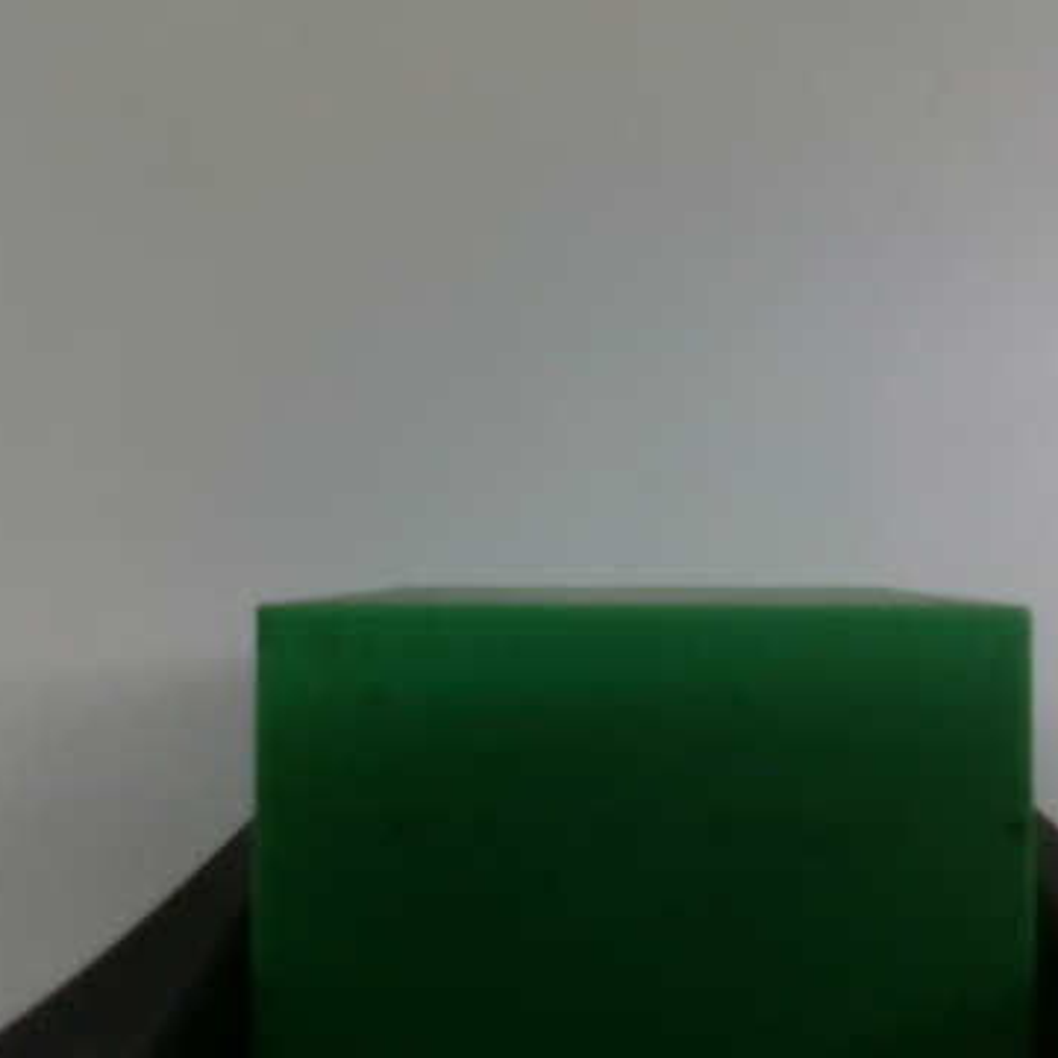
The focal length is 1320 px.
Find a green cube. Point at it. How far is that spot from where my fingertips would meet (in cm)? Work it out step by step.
Where the fingertips would meet: at (653, 894), depth ≈ 11.9 cm
Green cube: at (645, 824), depth ≈ 8.3 cm
Forward = object depth - fingertip depth = 8.3 - 11.9 = -3.6 cm
Right of the fingertips ≈ -0.3 cm
Down from the fingertips ≈ -1.4 cm
Distance = √(forward² + right² + down²) = √((-3.6)² + (-0.3)² + (-1.4)²) = 3.9 cm
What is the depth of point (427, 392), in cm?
17.1
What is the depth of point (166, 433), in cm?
17.0
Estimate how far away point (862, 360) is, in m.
0.172
